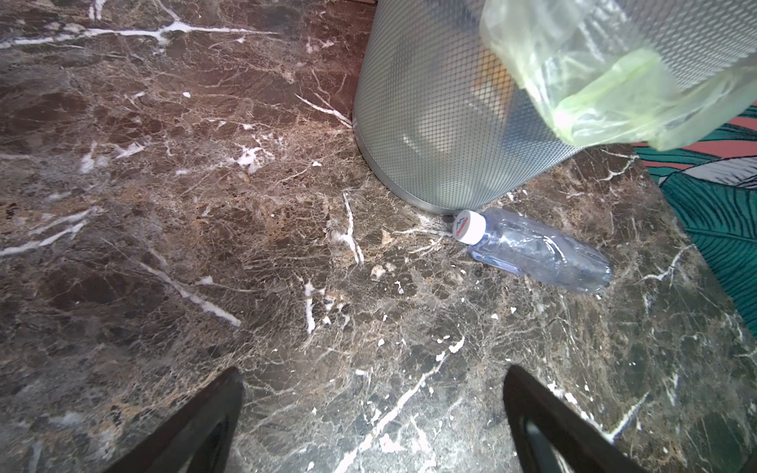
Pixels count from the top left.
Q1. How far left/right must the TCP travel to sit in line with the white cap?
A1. right 10.1 cm

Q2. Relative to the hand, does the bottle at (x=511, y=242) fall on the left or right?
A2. right

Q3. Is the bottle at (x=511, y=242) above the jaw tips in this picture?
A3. yes

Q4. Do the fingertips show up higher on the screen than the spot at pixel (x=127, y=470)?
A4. yes

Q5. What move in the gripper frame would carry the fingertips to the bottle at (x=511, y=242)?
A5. right 14.1 cm, down 4.1 cm, forward 16.5 cm

